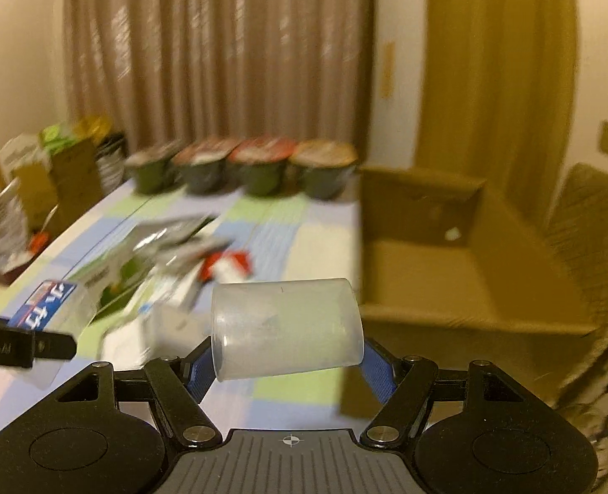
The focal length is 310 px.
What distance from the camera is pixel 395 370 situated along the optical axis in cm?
9.5

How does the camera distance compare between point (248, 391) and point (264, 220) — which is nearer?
point (248, 391)

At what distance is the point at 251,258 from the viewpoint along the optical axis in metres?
0.473

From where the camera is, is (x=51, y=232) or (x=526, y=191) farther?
(x=51, y=232)

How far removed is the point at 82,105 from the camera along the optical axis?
1500 mm

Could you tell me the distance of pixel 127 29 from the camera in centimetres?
122.4

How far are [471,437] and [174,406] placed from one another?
68 mm

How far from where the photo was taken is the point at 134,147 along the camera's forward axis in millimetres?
1574

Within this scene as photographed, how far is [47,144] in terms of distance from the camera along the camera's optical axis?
1.100m

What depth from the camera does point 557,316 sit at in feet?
0.710

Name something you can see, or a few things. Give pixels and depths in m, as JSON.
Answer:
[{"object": "translucent white plastic cup", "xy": [288, 328], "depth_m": 0.126}]

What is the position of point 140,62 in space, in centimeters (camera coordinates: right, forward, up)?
(-90.0, 136.8, 106.4)

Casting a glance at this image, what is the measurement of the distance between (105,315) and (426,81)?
31.80 inches

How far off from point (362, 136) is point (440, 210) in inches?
47.01

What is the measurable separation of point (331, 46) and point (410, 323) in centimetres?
153.3

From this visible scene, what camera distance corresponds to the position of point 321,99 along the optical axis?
145.9 cm

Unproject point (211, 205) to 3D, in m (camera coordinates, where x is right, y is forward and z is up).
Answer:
(-0.193, 0.638, 0.090)
